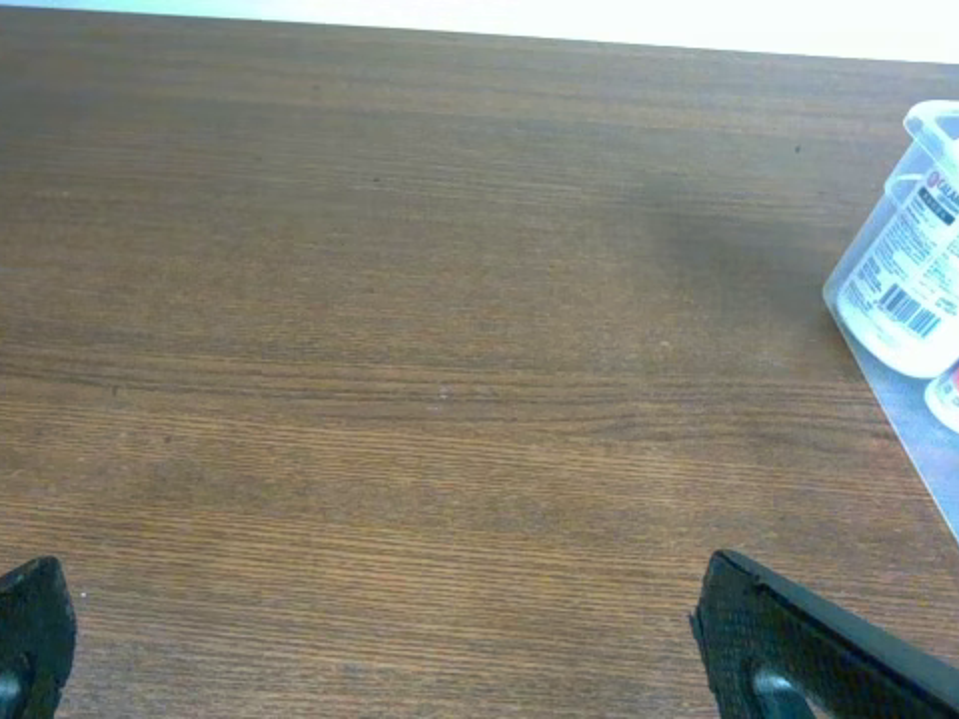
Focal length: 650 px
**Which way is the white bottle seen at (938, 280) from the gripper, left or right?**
right

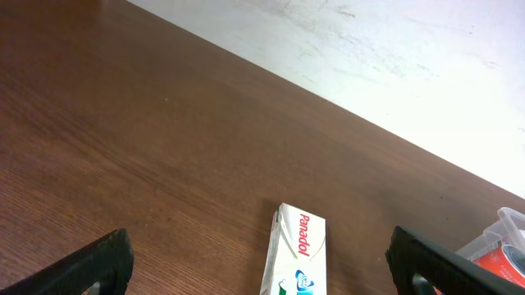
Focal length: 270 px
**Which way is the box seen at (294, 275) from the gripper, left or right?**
right

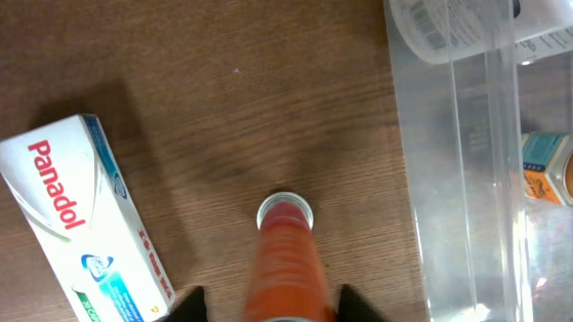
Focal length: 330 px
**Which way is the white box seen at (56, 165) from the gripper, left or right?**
left

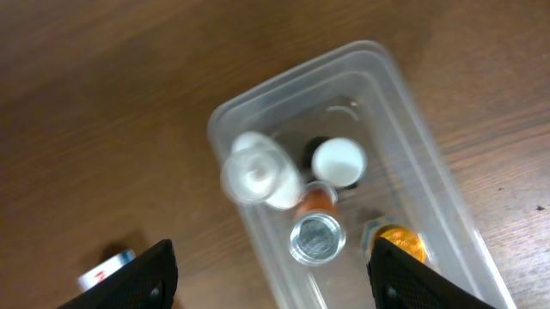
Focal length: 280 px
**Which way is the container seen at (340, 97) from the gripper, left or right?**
right

